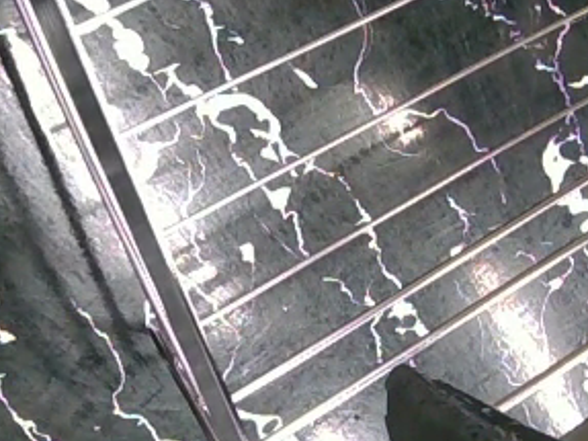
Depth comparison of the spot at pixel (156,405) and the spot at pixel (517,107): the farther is the spot at pixel (517,107).
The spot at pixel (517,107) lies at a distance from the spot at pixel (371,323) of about 9.8cm.
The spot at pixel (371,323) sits 30.1cm from the camera.
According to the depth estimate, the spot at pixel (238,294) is 26.8cm from the camera.
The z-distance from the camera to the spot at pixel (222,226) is 26.1cm.
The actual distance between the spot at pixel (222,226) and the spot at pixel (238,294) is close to 2.5cm.
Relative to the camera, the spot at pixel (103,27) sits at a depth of 22.9cm.
